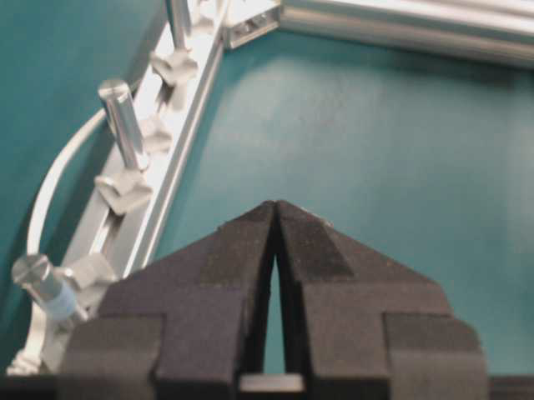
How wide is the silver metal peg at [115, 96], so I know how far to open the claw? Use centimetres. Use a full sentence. The breadth of the silver metal peg at [115, 96] is about 1.1 cm.
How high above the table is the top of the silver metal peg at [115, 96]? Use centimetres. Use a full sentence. The top of the silver metal peg at [115, 96] is 8.3 cm above the table.
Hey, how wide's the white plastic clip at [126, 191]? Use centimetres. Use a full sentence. The white plastic clip at [126, 191] is approximately 2.0 cm in width.
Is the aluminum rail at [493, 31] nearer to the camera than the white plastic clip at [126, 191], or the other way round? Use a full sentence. Comparing how far the white plastic clip at [126, 191] and the aluminum rail at [493, 31] are from the camera, the nearer is the white plastic clip.
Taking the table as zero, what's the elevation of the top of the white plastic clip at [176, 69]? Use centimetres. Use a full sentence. Measured up from the table, the highest point of the white plastic clip at [176, 69] is at 3.6 cm.
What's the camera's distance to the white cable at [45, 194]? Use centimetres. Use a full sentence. The range from the camera to the white cable at [45, 194] is 27.8 cm.
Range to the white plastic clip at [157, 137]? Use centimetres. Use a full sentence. In this image, the depth of the white plastic clip at [157, 137] is roughly 26.5 cm.
